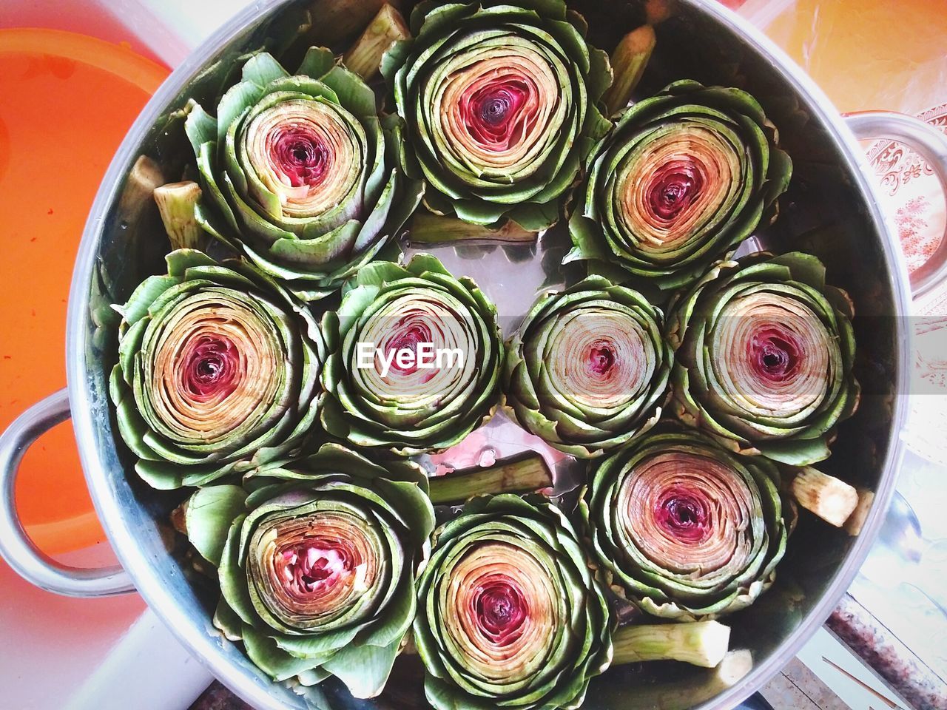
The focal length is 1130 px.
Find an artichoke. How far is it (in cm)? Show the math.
Position in the image: (300, 172)
Edge pixels: (246, 63), (351, 274)
Apparent span = sqrt((351 - 246)**2 + (274 - 63)**2) = 236 px
Real span ~ 9.7 cm
Depth = focal length * real span / apparent span = 1130 * 9.7 / 236 = 46.4 cm
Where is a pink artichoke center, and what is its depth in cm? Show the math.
Position in the image: (500, 609)
Edge pixels: (493, 575), (507, 645)
Apparent span = sqrt((507 - 493)**2 + (645 - 575)**2) = 71 px
Real span ~ 2.8 cm
Depth = focal length * real span / apparent span = 1130 * 2.8 / 71 = 44.6 cm
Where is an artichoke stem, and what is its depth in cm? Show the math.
Position in the image: (463, 230)
Edge pixels: (411, 227), (535, 235)
Apparent span = sqrt((535 - 411)**2 + (235 - 227)**2) = 124 px
Real span ~ 5.4 cm
Depth = focal length * real span / apparent span = 1130 * 5.4 / 124 = 49.2 cm
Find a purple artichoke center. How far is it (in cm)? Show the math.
Position in the image: (313, 568)
Edge pixels: (283, 573), (351, 563)
Apparent span = sqrt((351 - 283)**2 + (573 - 563)**2) = 69 px
Real span ~ 2.7 cm
Depth = focal length * real span / apparent span = 1130 * 2.7 / 69 = 44.2 cm
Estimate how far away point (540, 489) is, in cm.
48.5
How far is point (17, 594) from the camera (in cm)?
57.5
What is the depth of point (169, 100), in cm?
43.9
